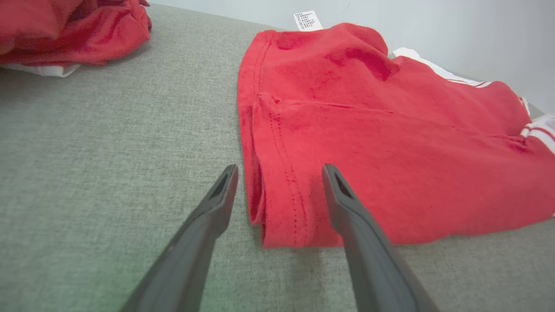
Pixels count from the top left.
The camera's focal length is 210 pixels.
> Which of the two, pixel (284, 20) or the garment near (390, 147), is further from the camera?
pixel (284, 20)
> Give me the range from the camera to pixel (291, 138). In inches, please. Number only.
5.1
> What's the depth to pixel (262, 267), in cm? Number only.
9.5
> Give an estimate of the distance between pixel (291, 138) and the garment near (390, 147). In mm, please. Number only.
70
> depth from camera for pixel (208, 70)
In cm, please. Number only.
16.9
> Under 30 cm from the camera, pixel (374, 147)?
Yes.
